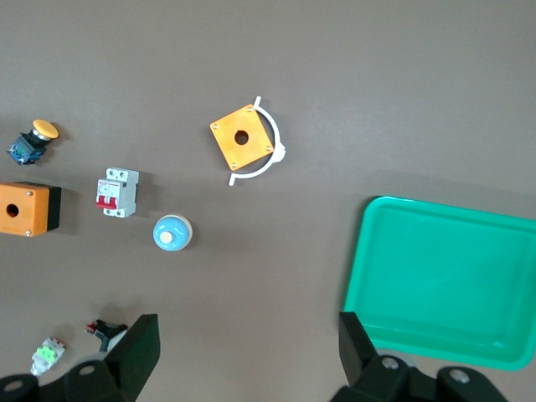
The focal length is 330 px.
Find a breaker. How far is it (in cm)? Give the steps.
Position in the image: (115, 190)
Edges: (114, 215), (119, 168)
Span in the image = sqrt((119 - 114)^2 + (215 - 168)^2) = 47 px
Physical span ≈ 7.8 cm
Depth = focal length * physical span / span in the image = 330 * 7.8 / 47 = 54.8 cm
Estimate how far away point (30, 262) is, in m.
0.593
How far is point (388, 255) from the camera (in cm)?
56.2
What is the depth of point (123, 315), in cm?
59.9
